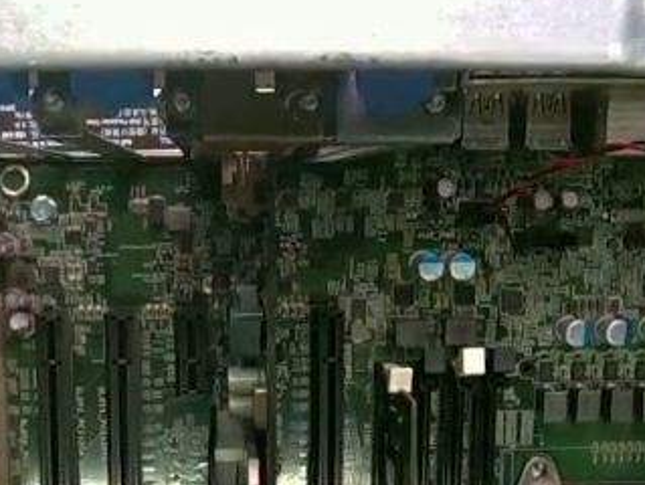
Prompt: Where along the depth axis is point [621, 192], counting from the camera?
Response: I'd estimate 25.2 cm.

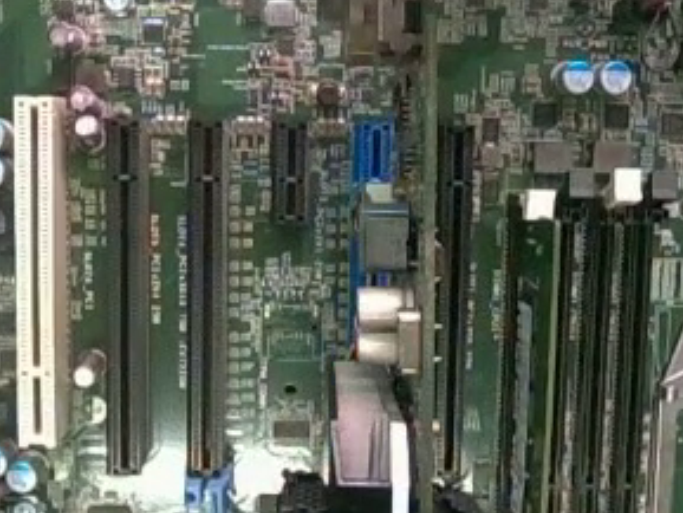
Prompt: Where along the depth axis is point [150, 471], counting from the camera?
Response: I'd estimate 24.4 cm.

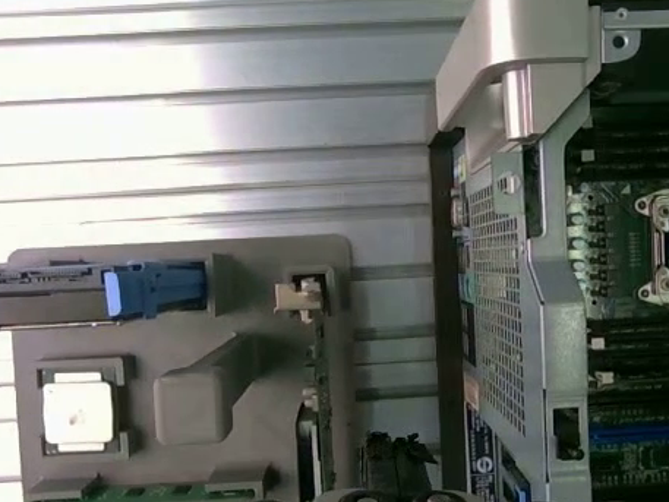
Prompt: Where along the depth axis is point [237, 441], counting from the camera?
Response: I'd estimate 37.4 cm.

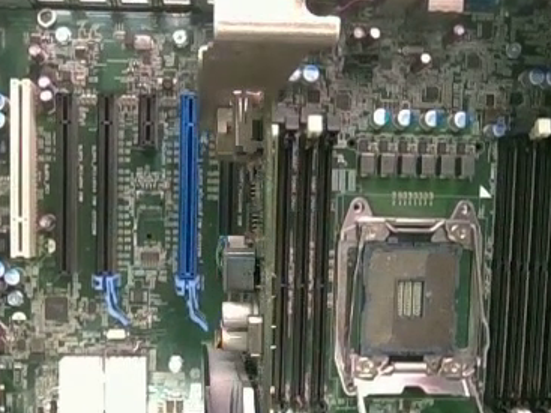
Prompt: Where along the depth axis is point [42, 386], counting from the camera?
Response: I'd estimate 28.6 cm.

